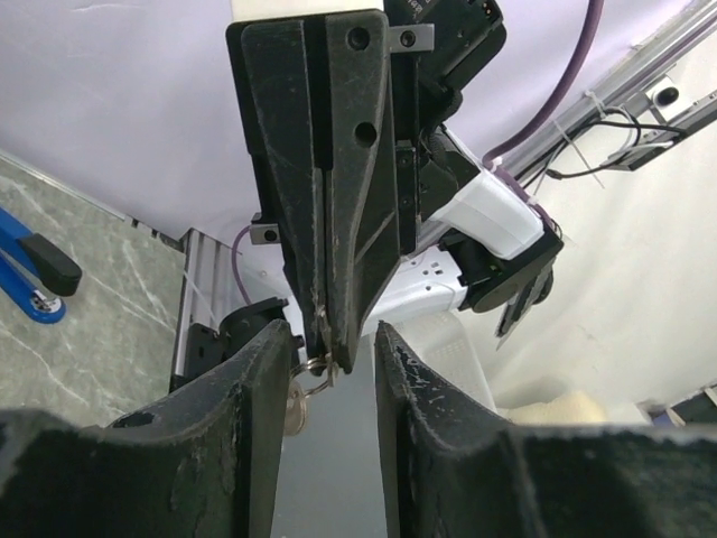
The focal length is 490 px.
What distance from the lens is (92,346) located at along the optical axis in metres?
0.488

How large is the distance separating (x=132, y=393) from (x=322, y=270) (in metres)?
0.414

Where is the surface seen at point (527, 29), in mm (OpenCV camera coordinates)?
(213, -303, 612)

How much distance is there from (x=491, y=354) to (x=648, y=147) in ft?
3.514

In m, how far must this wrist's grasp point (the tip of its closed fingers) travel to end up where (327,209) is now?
0.042

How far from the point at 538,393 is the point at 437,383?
1938 millimetres

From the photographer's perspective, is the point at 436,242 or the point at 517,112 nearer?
the point at 436,242

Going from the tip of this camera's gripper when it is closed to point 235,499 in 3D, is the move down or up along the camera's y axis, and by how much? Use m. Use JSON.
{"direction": "down", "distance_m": 0.018}

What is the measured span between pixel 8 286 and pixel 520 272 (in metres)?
0.508

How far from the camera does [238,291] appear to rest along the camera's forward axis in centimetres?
72.8

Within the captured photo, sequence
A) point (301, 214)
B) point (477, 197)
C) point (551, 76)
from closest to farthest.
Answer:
point (301, 214), point (477, 197), point (551, 76)

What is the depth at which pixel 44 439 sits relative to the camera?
0.112 ft

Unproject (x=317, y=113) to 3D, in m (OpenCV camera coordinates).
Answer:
(-0.014, -0.055, 0.171)

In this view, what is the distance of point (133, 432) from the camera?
0.209ft

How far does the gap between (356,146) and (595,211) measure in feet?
3.688

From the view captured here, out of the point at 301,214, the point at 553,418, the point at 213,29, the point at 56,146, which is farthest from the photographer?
the point at 553,418

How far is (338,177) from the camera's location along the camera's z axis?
0.165 meters

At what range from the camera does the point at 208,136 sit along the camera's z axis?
0.643 metres

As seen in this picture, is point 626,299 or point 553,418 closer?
point 626,299

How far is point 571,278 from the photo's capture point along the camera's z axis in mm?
1335

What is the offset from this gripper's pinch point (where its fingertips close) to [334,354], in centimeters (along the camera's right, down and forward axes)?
(0.0, 0.9, 0.5)

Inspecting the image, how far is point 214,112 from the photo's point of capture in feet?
2.044

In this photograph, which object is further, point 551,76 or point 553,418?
point 553,418

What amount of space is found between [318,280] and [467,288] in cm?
38.5

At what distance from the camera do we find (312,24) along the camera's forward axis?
0.166 m

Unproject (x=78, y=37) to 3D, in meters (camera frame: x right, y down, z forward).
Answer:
(-0.313, -0.259, 0.535)

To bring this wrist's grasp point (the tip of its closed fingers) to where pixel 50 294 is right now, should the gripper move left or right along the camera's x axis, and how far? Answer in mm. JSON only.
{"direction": "left", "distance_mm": 301}
